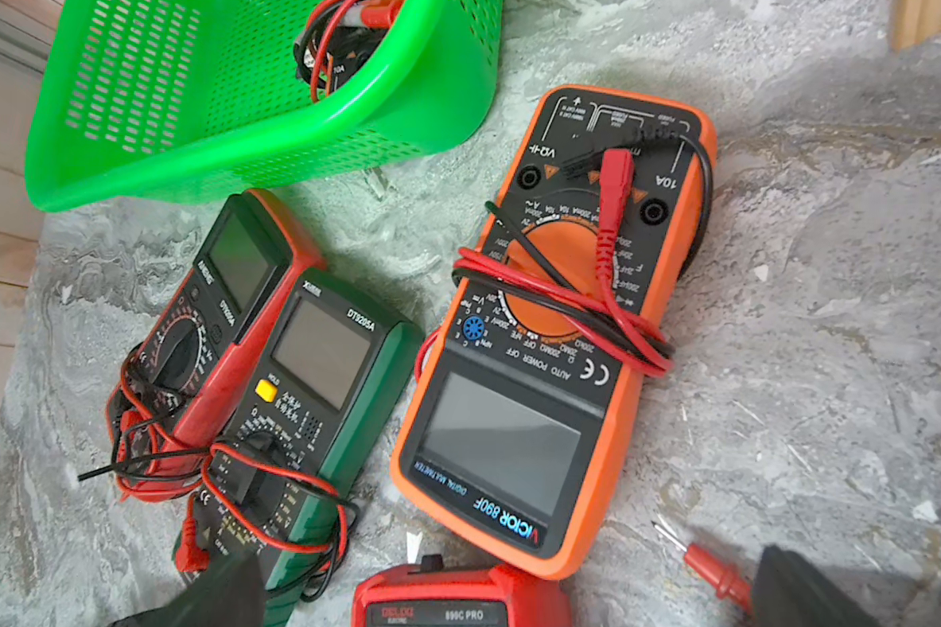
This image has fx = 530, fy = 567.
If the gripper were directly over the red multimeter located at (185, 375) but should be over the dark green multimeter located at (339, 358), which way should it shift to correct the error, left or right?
right
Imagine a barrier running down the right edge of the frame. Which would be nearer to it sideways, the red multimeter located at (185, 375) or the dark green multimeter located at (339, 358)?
the dark green multimeter
